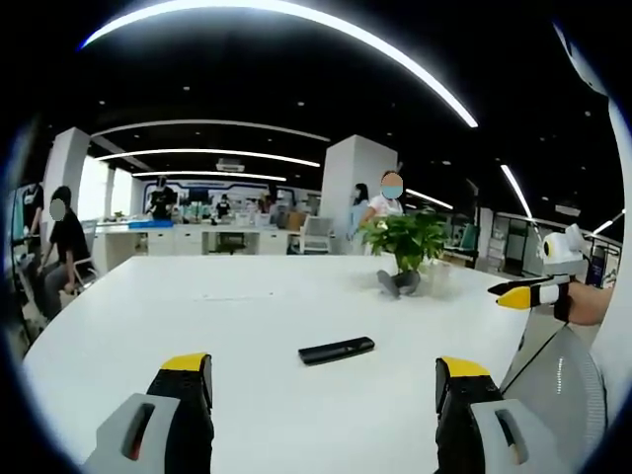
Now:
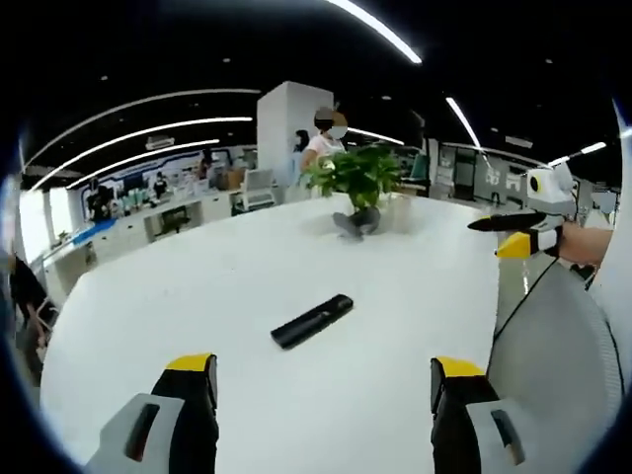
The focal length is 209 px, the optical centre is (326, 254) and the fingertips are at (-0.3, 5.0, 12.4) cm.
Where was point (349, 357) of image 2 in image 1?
[359, 385]
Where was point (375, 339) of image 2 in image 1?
[387, 377]
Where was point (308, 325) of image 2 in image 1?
[332, 353]
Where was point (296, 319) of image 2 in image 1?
[324, 346]
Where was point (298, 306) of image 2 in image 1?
[326, 338]
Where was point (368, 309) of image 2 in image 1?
[389, 353]
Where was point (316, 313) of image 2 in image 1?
[341, 346]
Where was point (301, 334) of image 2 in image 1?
[325, 357]
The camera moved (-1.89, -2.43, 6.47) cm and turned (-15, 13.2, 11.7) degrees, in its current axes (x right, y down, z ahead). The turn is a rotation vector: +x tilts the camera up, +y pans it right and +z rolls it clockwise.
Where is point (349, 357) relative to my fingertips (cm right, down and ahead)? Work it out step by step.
Match in image 1: (359, 385)
Lens distortion: too large to triangulate
Estimated depth ~ 26.2 cm
Right of the camera ~ 3.1 cm
Down from the camera ~ 14.2 cm
From the fingertips = (right, down, depth) - fingertips = (3.1, 14.2, 26.2) - (-0.3, 5.0, 12.4) = (3.4, 9.2, 13.8) cm
Between the fingers? no
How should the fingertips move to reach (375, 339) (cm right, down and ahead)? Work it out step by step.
Match in image 1: (387, 377)
Lens distortion: too large to triangulate
Estimated depth ~ 29.1 cm
Right of the camera ~ 7.4 cm
Down from the camera ~ 12.8 cm
From the fingertips = (right, down, depth) - fingertips = (7.4, 12.8, 29.1) - (-0.3, 5.0, 12.4) = (7.7, 7.8, 16.7) cm
Between the fingers? no
